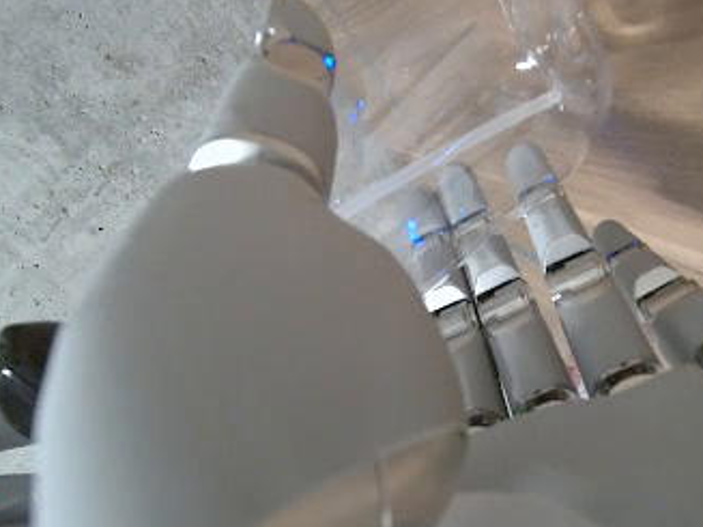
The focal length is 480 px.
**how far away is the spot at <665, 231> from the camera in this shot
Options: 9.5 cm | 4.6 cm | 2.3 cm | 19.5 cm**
19.5 cm

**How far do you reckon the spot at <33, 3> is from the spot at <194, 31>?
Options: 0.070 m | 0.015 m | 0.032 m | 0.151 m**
0.151 m

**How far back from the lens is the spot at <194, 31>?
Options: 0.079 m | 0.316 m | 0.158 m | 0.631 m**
0.631 m

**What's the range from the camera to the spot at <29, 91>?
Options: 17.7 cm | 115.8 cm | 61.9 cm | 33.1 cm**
61.9 cm

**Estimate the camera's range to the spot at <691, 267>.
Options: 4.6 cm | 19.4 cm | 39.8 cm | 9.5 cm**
19.4 cm

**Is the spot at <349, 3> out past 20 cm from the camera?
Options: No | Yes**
Yes

